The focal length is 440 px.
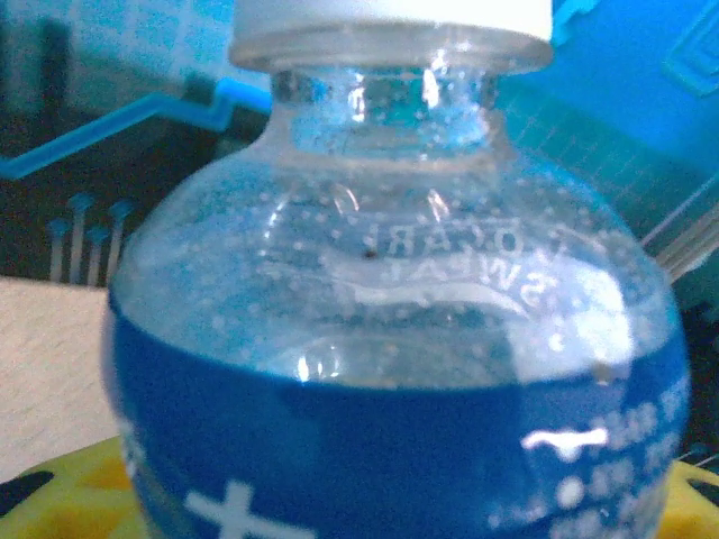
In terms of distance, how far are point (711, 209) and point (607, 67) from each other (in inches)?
15.13

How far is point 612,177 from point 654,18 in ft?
0.681

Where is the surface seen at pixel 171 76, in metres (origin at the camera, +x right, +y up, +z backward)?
(-0.165, 0.169, -0.381)

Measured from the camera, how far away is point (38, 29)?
33.5cm

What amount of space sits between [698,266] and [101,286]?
904 millimetres

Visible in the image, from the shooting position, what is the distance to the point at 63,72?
359 mm

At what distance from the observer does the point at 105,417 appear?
0.426 metres

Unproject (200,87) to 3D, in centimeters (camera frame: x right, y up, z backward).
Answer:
(-14.4, 16.5, -39.3)

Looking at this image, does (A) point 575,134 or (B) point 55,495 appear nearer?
(B) point 55,495

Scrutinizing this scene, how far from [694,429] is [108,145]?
91.4 centimetres

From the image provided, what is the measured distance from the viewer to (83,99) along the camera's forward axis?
37.6 cm

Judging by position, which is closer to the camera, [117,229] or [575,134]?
[117,229]

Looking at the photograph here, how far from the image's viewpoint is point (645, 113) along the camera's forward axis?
0.535 metres

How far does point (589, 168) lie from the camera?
1.900 feet

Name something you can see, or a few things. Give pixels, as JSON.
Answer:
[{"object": "blue-labelled bottle", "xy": [393, 371]}]

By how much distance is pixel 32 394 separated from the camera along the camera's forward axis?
41.1 cm

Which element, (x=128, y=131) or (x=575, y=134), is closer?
(x=128, y=131)

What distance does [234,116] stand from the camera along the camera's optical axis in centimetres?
41.9
